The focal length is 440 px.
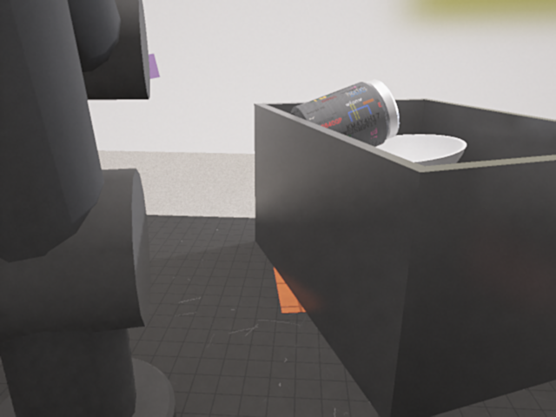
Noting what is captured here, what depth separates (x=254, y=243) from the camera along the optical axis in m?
0.711

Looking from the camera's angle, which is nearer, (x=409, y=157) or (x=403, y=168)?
(x=403, y=168)

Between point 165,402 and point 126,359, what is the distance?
2.21 inches

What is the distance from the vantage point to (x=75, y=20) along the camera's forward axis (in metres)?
0.325

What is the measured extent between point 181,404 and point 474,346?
0.257 metres

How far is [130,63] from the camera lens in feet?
1.361

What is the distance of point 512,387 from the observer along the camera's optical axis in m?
0.403

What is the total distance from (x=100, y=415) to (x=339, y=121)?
0.385 metres

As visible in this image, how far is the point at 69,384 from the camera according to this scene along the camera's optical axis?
28.0cm

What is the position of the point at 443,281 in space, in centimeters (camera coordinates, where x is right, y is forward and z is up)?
(12.4, 33.0, -5.4)

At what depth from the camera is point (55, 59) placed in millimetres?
197

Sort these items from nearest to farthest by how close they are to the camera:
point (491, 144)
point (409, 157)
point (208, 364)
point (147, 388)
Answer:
point (147, 388), point (208, 364), point (491, 144), point (409, 157)

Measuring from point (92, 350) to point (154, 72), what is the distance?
1.492 ft

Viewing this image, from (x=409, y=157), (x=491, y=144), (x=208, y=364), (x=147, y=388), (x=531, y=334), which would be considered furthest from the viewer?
(x=409, y=157)

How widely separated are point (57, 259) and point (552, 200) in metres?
0.349

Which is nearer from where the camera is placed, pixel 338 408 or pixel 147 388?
pixel 147 388

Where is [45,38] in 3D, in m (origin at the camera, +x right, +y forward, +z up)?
(-0.100, 0.189, 0.073)

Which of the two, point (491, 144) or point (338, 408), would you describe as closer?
point (338, 408)

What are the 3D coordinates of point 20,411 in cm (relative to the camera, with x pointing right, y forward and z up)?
(-17.0, 29.0, -13.4)

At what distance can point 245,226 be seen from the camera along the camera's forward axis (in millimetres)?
780

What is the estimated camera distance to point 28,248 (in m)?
0.234

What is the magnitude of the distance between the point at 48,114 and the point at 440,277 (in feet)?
0.905

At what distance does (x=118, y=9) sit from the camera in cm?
40.6
